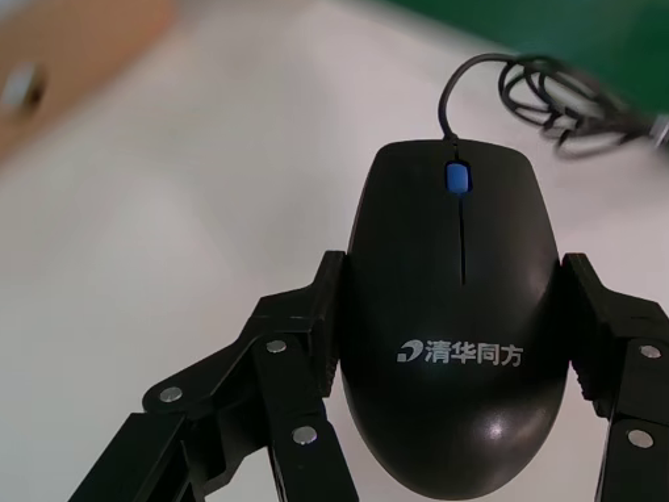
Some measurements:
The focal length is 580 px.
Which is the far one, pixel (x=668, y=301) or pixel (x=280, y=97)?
Pixel (x=280, y=97) is further away.
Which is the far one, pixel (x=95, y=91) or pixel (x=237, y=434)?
Pixel (x=95, y=91) is further away.
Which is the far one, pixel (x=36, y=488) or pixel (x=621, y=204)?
Pixel (x=621, y=204) is further away.
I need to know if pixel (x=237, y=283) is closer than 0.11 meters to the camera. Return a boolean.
False
